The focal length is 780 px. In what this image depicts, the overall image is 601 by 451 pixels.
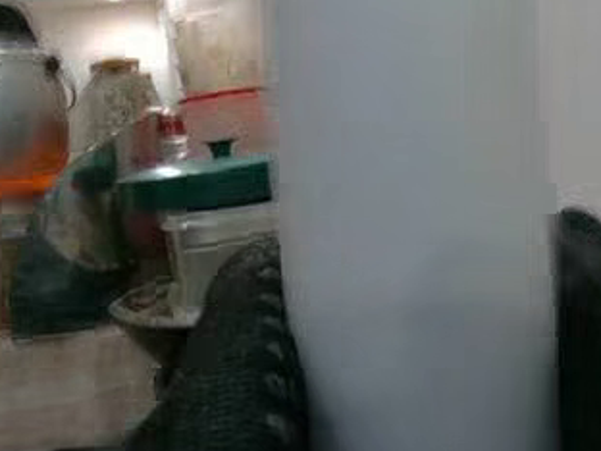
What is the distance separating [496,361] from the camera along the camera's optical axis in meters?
0.069

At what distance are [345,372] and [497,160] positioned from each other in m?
0.024

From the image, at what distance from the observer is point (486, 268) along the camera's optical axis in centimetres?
6.8

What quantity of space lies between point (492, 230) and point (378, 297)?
0.038 feet

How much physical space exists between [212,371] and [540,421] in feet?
0.099

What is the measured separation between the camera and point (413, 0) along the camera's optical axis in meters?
0.066

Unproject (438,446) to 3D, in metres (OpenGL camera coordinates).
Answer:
(0.012, -0.020, -0.070)

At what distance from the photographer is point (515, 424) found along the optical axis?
7.1cm

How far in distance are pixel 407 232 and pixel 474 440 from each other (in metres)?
0.020

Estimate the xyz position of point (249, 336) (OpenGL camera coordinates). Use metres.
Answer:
(-0.005, -0.010, -0.073)

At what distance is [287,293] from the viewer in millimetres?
77

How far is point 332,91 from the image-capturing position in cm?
6.9

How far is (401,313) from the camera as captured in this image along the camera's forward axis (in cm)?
6.9

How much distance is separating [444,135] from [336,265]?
15 millimetres

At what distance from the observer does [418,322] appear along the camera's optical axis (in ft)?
0.225

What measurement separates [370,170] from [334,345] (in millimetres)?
17

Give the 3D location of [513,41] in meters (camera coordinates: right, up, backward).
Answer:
(0.019, 0.017, -0.070)

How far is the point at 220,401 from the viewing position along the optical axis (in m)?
0.064
